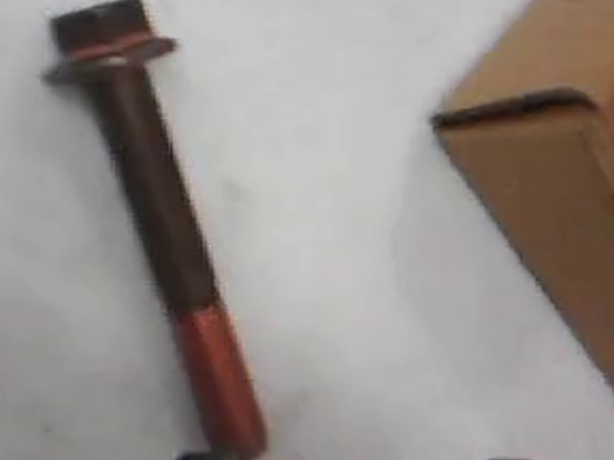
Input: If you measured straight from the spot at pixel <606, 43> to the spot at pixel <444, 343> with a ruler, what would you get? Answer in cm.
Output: 6.4 centimeters
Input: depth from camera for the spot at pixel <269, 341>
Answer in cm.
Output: 18.2 centimeters
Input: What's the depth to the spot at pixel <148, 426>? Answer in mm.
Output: 171 millimeters
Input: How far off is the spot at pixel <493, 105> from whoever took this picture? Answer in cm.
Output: 18.9 centimeters
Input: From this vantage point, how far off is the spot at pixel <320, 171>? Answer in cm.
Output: 18.9 centimeters
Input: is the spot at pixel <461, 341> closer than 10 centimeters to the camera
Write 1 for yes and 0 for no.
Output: 0
